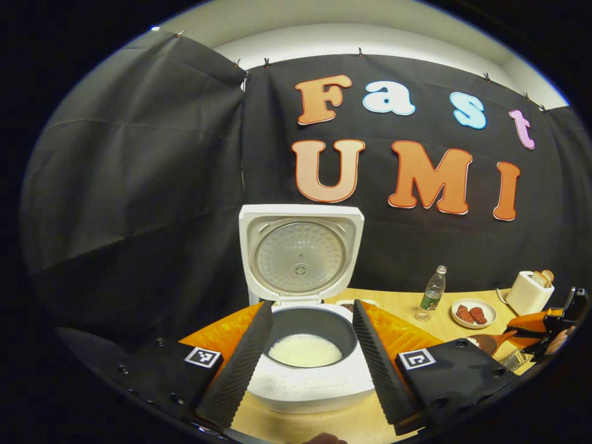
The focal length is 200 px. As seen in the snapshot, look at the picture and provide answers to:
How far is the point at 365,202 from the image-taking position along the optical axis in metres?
0.77

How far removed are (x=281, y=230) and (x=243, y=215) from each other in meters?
0.08

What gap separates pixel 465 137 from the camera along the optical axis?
1.646 feet

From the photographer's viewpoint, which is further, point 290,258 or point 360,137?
point 360,137

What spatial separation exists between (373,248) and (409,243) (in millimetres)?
157

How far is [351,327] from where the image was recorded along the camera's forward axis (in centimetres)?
33.5

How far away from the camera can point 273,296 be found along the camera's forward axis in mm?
420

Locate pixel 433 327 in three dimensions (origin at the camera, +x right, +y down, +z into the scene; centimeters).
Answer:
(43.8, 39.2, 43.5)

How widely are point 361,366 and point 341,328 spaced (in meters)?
0.14

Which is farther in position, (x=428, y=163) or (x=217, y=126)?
(x=217, y=126)

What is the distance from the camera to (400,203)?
27.63 inches

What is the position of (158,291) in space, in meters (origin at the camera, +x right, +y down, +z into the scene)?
(-0.509, 0.284, 0.549)

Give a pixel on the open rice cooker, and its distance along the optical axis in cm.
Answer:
(304, 309), 41.8 cm

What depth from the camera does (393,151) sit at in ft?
2.23

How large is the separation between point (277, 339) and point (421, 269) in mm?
656

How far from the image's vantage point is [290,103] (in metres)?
0.84

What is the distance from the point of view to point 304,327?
0.42 meters

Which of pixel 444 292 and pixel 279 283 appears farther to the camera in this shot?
pixel 444 292
